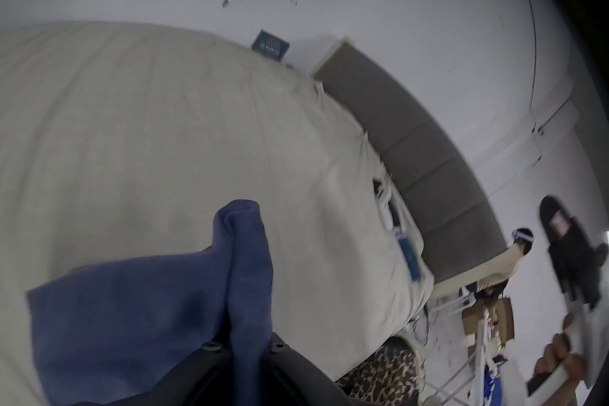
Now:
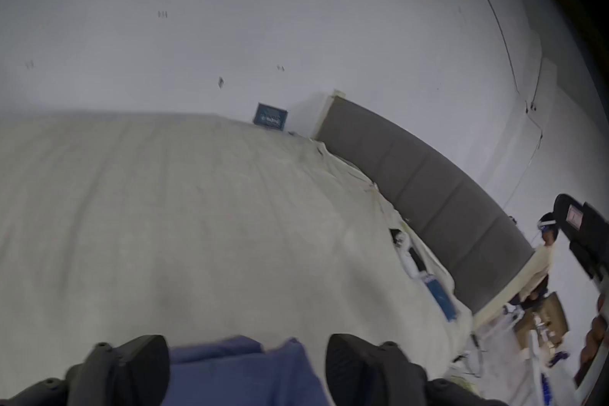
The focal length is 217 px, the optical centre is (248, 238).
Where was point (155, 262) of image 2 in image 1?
[124, 166]
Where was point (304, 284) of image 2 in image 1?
[280, 210]
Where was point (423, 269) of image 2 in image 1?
[398, 225]
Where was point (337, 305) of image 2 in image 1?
[311, 238]
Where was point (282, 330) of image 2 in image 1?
hidden
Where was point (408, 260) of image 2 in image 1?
[385, 212]
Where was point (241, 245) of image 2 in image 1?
[220, 159]
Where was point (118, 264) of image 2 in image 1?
[82, 166]
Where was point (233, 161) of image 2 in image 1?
[223, 77]
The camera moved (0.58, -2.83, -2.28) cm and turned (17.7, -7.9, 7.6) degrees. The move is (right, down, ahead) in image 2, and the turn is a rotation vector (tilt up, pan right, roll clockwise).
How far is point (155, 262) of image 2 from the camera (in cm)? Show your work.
Same point in image 1: (124, 166)
Lens distortion: too large to triangulate
Depth ~ 30.4 cm
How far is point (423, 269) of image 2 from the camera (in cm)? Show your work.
Same point in image 1: (398, 225)
Lens distortion: too large to triangulate
Depth ~ 50.9 cm
